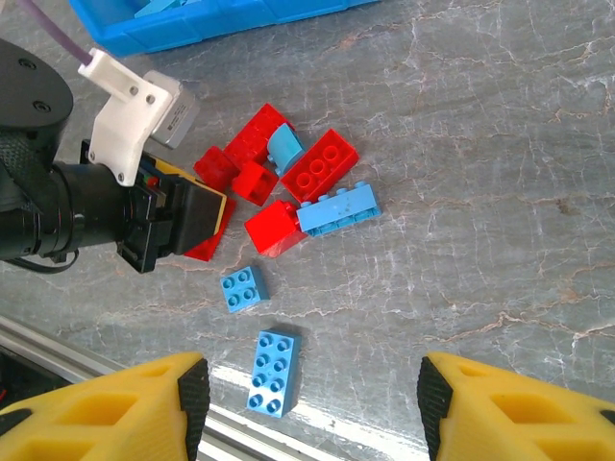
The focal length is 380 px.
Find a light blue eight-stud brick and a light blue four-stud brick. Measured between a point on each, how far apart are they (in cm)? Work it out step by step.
Light blue eight-stud brick: at (272, 373), depth ≈ 30.5 cm
Light blue four-stud brick: at (241, 288), depth ≈ 32.6 cm
Offset across the image ≈ 7.2 cm
Depth offset = 32.6 - 30.5 = 2.1 cm
Distance = √(offset across the image² + depth offset²) = √(7.2² + 2.1²) = 7.5 cm
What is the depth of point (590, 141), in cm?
27.7
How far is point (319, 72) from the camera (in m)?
0.360
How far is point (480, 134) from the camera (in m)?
0.303
